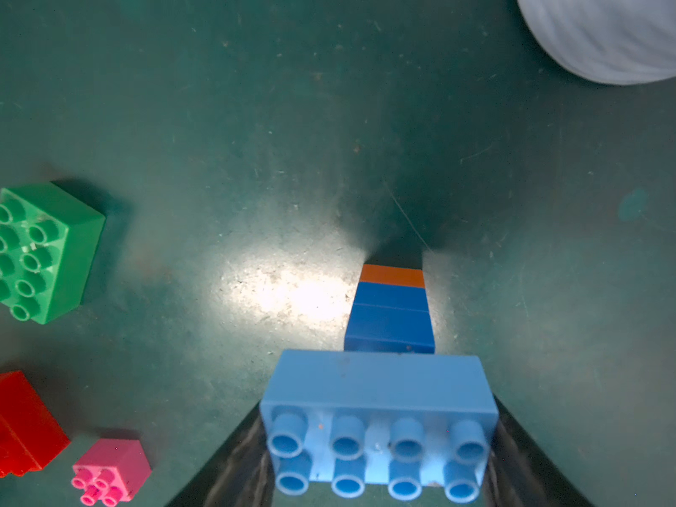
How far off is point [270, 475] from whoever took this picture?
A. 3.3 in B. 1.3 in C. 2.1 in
A.
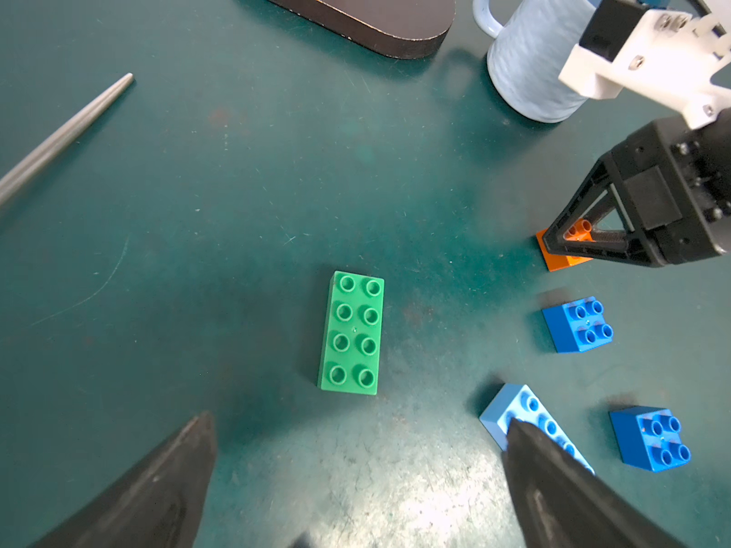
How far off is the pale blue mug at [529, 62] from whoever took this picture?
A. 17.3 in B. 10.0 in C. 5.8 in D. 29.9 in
B.
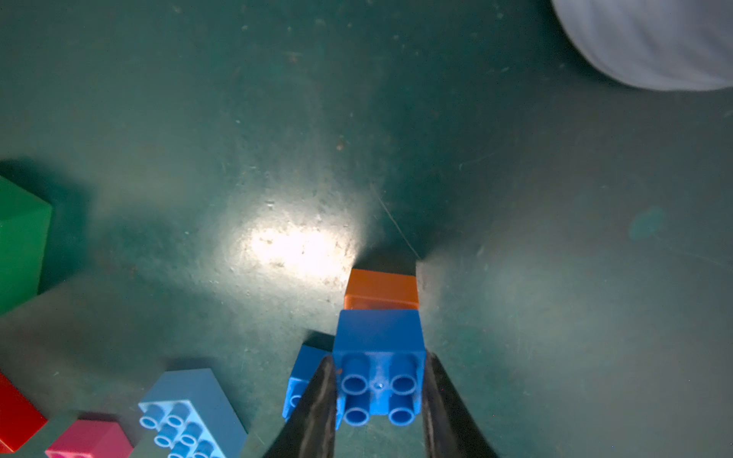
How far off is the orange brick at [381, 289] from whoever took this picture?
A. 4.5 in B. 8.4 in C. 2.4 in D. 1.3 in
A.
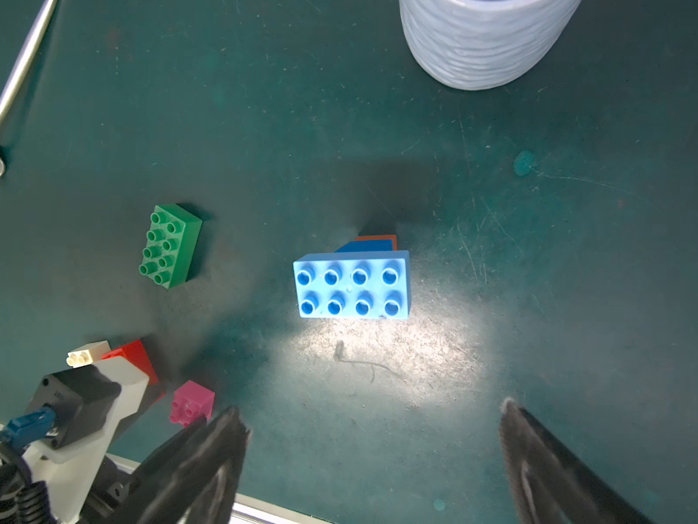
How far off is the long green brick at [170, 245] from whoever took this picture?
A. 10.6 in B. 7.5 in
A.
